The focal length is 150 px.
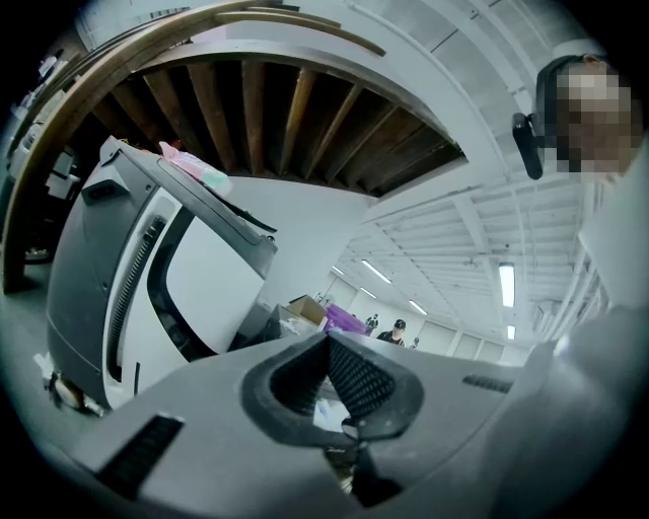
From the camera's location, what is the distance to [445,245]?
206.5 centimetres

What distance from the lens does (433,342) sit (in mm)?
4556

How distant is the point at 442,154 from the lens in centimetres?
100.6

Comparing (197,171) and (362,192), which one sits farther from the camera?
(362,192)

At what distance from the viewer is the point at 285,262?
1613 millimetres

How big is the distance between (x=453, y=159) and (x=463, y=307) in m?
4.061

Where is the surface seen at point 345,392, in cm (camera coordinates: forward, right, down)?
(7.8, 1.3, 8.6)

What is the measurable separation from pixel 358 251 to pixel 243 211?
397.1 cm

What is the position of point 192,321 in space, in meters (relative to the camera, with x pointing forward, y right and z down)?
(0.293, -0.331, 0.160)

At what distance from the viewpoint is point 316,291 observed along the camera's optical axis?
5.824 ft

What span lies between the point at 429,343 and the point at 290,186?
21.727 feet

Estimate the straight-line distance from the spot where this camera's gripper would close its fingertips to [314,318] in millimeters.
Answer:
1296

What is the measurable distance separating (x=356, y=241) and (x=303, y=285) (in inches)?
97.03

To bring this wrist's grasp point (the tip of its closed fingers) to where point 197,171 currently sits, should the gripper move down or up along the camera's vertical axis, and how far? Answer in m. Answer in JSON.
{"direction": "up", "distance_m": 0.315}

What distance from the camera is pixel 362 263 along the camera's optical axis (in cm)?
436.0

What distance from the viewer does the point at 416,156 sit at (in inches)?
42.16

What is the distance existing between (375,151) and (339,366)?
4.933 ft

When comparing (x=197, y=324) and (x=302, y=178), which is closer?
(x=197, y=324)

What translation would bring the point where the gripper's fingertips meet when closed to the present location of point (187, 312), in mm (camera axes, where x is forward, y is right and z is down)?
(174, -342, 80)

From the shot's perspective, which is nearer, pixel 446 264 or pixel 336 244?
pixel 336 244

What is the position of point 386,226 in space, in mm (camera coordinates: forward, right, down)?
(2629, 1115, -565)

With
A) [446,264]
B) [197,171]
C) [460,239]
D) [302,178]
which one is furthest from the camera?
[446,264]

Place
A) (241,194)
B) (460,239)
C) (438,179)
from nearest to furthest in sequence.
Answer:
(438,179)
(241,194)
(460,239)

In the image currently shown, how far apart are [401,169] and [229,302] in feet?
5.499

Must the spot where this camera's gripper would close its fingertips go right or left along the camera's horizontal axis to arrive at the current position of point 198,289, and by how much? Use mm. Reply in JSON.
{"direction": "left", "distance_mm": 310}

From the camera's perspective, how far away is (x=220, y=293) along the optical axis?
338mm

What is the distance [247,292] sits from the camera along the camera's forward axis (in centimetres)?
40.2
